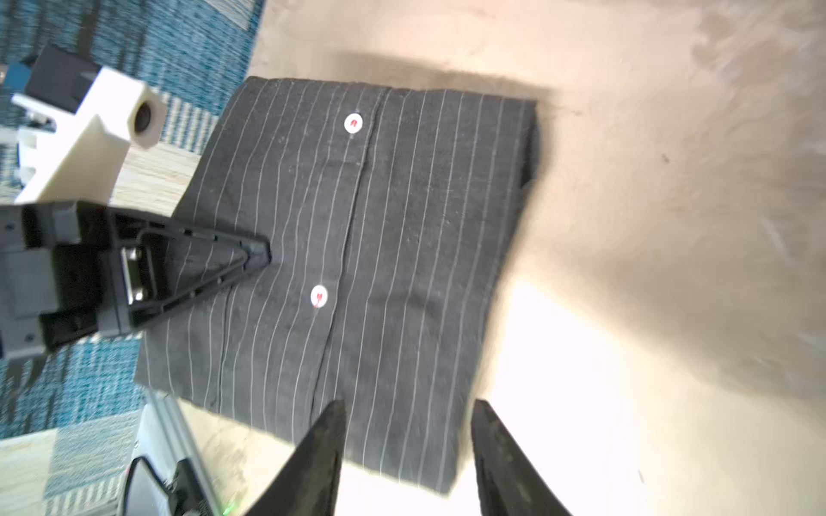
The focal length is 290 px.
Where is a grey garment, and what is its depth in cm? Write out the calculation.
Location: (385, 210)
Edges: (290, 440), (380, 87)
Span in pixels = √((380 − 290)² + (440 − 87)²) = 364 px
Actual span ≈ 21.9 cm
Distance from the camera = focal length × actual span ÷ span in pixels = 290 × 21.9 ÷ 364 = 17.4 cm
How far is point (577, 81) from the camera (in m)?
0.167
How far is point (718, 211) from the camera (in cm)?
12.8
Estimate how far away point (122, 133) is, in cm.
17.3
